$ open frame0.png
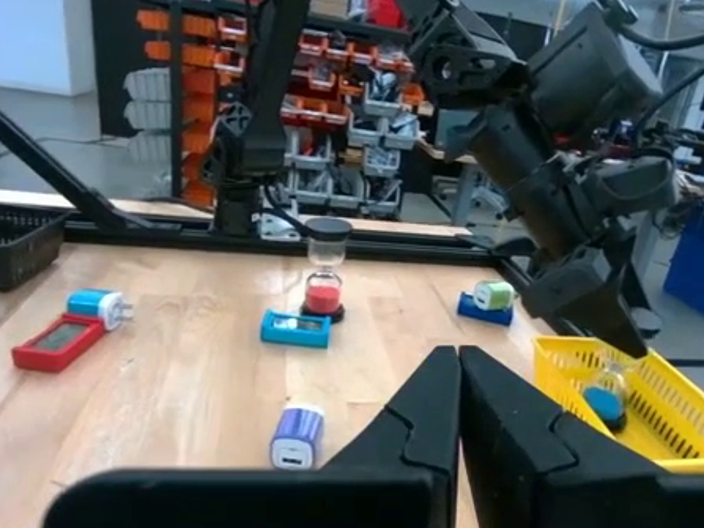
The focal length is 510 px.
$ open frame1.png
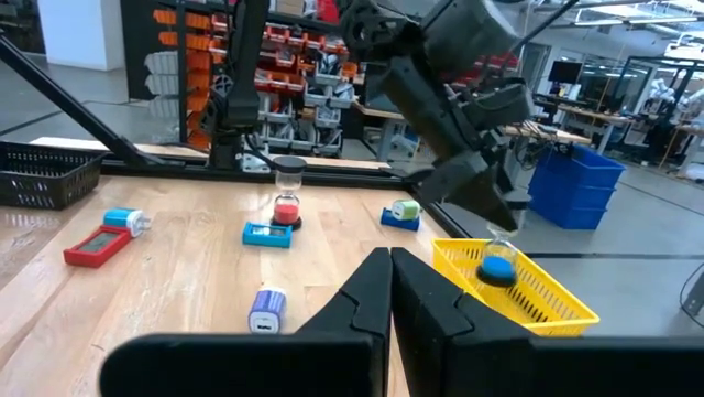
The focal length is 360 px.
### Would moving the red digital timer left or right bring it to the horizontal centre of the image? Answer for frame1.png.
Right.

